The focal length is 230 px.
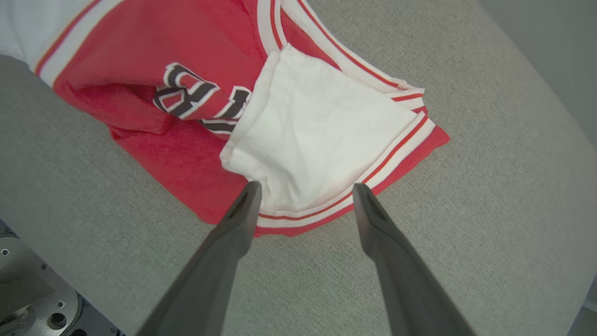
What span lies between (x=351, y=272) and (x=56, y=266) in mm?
232

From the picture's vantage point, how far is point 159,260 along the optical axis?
17.3cm

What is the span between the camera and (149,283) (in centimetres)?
17.3

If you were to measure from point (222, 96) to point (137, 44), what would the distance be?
0.055 metres

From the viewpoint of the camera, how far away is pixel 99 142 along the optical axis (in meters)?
0.167

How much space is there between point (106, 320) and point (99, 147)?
135 mm

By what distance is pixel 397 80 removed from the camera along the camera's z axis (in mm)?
201

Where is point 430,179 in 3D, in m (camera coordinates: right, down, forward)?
(0.120, 0.011, 0.205)

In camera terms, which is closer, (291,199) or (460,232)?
(291,199)

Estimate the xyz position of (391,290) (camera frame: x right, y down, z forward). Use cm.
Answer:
(2.7, 3.6, 6.5)

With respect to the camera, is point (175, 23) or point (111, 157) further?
point (111, 157)

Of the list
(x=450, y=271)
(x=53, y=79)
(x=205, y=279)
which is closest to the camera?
(x=205, y=279)

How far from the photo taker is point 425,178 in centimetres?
20.4

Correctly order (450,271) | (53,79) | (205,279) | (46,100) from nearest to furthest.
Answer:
(205,279)
(53,79)
(46,100)
(450,271)

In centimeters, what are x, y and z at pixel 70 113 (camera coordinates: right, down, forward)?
(-16.9, -4.0, 16.5)

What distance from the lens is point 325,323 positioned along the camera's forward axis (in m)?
0.188

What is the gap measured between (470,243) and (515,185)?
83mm

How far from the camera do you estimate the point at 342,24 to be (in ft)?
0.652

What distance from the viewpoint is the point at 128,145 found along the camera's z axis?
6.23 inches

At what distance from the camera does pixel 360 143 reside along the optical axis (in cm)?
16.5

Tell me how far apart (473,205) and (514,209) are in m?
0.055

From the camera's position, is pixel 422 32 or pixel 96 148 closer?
pixel 96 148

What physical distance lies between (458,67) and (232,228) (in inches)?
10.34
